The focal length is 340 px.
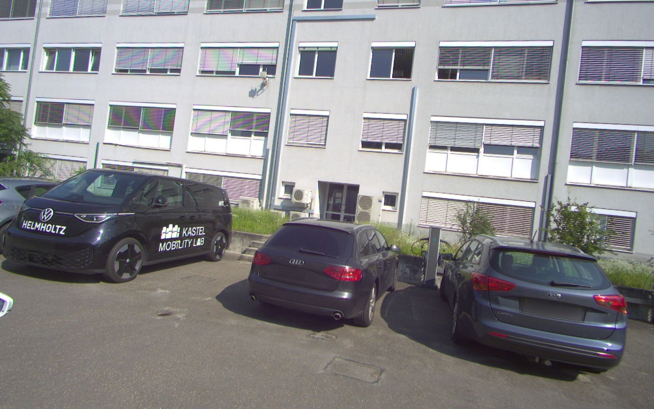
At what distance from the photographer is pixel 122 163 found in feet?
58.3

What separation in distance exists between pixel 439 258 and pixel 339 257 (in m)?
4.80

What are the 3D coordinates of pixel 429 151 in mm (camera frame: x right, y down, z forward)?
(4261, -2526, 14209)

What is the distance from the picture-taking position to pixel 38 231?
16.6 feet

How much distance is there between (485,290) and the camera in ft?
13.0

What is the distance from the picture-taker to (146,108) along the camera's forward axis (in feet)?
57.7

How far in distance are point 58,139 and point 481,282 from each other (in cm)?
2334

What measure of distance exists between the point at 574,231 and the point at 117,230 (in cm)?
1234

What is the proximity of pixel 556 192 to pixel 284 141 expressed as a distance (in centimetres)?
1135

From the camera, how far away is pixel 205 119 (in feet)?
54.9

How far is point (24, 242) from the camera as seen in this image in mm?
5072

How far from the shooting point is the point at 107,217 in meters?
5.26

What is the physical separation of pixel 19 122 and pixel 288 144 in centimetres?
1654

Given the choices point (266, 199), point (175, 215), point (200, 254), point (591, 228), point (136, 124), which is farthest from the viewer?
point (136, 124)

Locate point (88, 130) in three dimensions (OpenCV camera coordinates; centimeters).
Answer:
(-1333, -446, 1864)

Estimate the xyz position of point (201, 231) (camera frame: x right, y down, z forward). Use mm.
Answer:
(-2900, 397, 7647)

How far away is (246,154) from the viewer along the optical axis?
53.2ft

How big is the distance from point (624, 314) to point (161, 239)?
6.92 metres

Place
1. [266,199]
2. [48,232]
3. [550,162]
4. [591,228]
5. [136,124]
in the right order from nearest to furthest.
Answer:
[48,232] → [591,228] → [550,162] → [266,199] → [136,124]

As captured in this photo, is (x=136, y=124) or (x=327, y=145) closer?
(x=327, y=145)

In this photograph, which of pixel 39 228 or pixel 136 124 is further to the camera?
pixel 136 124

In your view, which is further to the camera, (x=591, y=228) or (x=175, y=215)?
(x=591, y=228)

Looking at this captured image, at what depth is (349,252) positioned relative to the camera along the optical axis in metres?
4.42
